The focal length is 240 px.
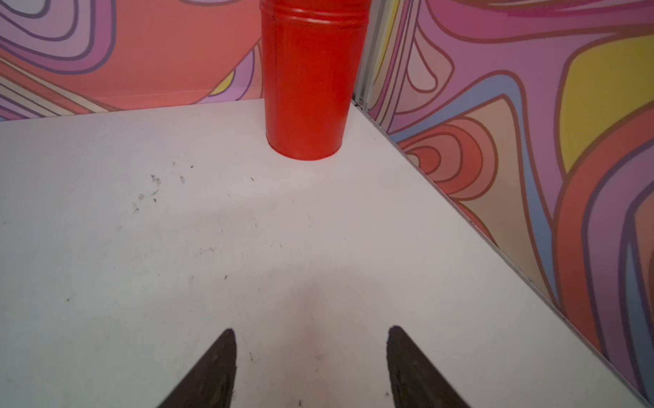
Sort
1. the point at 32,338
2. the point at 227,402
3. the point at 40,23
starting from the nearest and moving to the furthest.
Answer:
the point at 227,402
the point at 32,338
the point at 40,23

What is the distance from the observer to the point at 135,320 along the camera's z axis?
162 mm

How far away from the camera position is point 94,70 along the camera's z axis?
1.036 ft

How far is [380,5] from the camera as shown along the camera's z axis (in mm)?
411

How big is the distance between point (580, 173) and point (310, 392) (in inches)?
10.72

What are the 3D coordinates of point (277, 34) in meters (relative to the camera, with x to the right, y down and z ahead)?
(-0.049, -0.153, 0.230)

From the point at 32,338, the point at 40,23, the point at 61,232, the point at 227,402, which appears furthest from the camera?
the point at 40,23

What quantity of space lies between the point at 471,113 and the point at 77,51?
50.7 cm

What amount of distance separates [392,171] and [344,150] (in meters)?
0.070

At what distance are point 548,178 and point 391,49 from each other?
0.300 metres

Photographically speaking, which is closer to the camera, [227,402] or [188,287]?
[227,402]

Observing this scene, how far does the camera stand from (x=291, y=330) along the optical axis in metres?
0.174

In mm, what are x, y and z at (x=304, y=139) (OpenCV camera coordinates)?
(-29, -74, 292)

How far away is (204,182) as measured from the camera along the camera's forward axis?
26.0 centimetres

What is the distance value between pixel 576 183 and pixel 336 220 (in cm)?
21.1

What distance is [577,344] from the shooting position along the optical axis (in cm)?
20.2

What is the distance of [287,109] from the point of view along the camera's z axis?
272mm

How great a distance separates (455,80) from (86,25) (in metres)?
0.471

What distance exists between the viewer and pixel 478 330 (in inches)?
7.75

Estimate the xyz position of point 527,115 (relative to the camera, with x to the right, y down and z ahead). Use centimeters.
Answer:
(19.6, -8.1, 24.6)

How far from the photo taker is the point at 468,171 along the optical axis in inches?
12.17

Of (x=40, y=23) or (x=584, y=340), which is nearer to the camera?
(x=584, y=340)

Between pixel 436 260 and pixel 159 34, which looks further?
pixel 159 34
